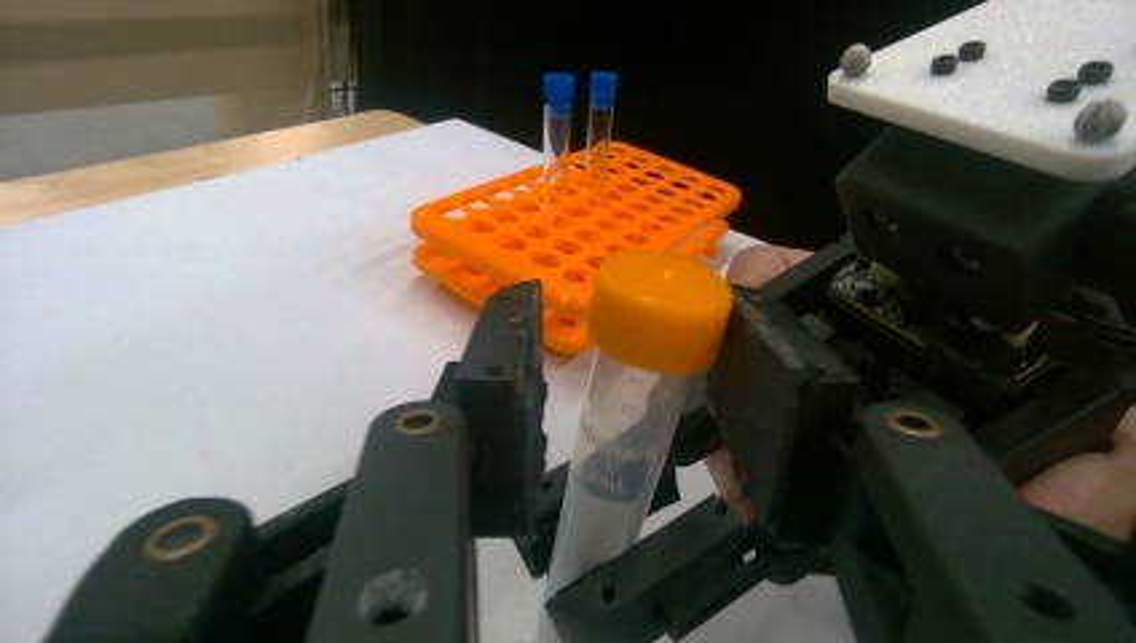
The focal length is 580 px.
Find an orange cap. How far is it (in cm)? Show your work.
Position in the image: (663, 314)
Edge pixels: (592, 291), (723, 328)
Size in pixels = √((723 − 592)² + (328 − 291)²) = 136 px
Actual size ≈ 2.0 cm
Depth = focal length × actual size / size in pixels = 580 × 2.0 / 136 = 8.5 cm
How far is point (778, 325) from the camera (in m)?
0.083
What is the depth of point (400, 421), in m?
0.072
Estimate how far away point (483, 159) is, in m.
0.533
